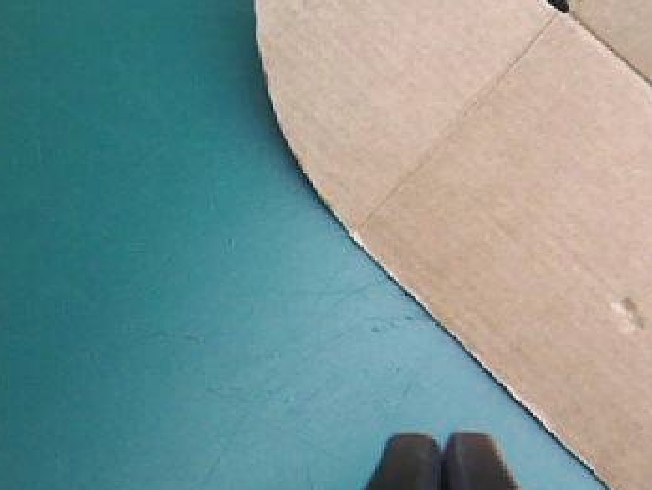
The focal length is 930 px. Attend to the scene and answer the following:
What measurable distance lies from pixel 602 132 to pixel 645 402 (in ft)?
0.303

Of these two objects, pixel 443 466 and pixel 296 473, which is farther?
pixel 296 473

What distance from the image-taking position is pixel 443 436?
11.46 inches

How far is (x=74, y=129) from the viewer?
1.070ft

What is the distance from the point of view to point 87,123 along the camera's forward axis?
326 mm

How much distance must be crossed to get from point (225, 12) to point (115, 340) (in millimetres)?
118

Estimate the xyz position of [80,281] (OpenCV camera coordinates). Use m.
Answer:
(-0.079, 0.012, 0.314)

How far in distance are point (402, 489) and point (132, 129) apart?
0.245 m

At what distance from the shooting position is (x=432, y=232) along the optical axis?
30.6 cm

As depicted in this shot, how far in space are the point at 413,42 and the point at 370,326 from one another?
0.331ft

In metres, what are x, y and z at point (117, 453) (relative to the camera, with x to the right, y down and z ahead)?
(-0.064, 0.065, 0.300)

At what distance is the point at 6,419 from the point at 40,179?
7.8cm

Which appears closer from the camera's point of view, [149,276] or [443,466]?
[443,466]

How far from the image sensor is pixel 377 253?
30.6 centimetres

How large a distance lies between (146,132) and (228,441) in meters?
0.108

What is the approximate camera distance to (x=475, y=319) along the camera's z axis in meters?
0.298

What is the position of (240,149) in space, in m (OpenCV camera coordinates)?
(-0.028, -0.032, 0.319)

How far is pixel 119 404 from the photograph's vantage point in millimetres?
303

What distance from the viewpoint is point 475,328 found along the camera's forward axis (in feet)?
0.976

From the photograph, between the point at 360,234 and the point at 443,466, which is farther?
the point at 360,234

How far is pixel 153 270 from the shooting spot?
1.022ft
